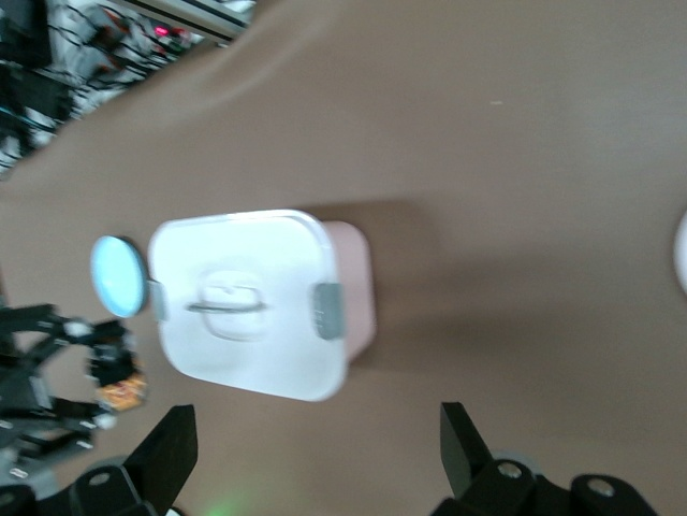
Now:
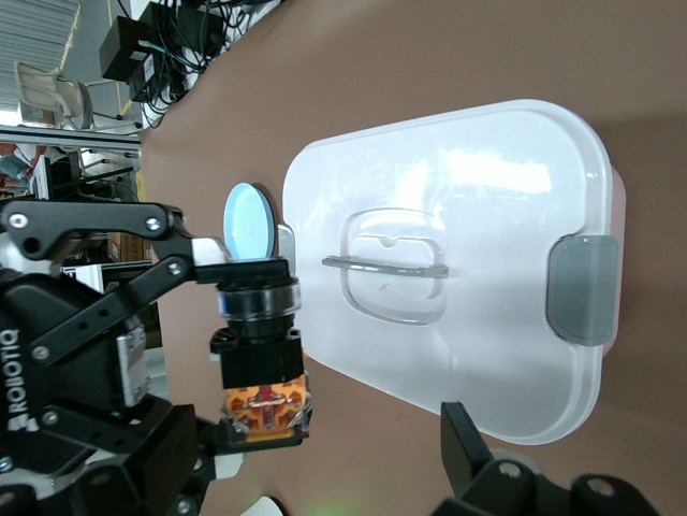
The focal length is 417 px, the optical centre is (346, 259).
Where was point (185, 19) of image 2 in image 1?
[28, 84]
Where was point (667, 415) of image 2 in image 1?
[403, 369]
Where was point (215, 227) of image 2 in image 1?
[82, 274]
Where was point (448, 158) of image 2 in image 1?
[256, 241]
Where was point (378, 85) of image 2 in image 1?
[216, 166]
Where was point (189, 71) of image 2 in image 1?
[36, 130]
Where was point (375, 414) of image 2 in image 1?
[244, 410]
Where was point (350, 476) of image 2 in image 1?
[232, 464]
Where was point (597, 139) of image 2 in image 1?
[323, 235]
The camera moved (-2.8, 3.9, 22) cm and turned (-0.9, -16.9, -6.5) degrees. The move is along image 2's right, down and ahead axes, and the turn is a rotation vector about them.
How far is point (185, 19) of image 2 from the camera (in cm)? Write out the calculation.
Same point in image 1: (28, 84)
Lens distortion: small
Without the rotation = (28, 84) rotated by (0.9, 16.9, 6.5) degrees = (207, 79)
Parallax in y = 79 − 19 = 60 px
Pixels from centre = 79 − 259 = -180 px
Depth = (focal length × move down − pixels from centre × move ahead) ÷ parallax = (417 × 3.9 − (-180) × 22) ÷ 60 = (1626.3 − (-3960)) ÷ 60 = 5586.3 ÷ 60 = 93.1 cm
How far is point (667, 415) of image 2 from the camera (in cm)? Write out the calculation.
Same point in image 1: (403, 369)
Lens distortion: small
Without the rotation = (403, 369) rotated by (0.9, 16.9, 6.5) degrees = (523, 385)
Parallax in x = 523 − 667 = -144 px
Pixels from centre = 523 − 346 = 177 px
Depth = (focal length × move right − pixels from centre × move ahead) ÷ parallax = (417 × (-2.8) − 177 × 22) ÷ (-144) = (-1167.6 − 3894) ÷ (-144) = -5061.6 ÷ (-144) = 35.2 cm
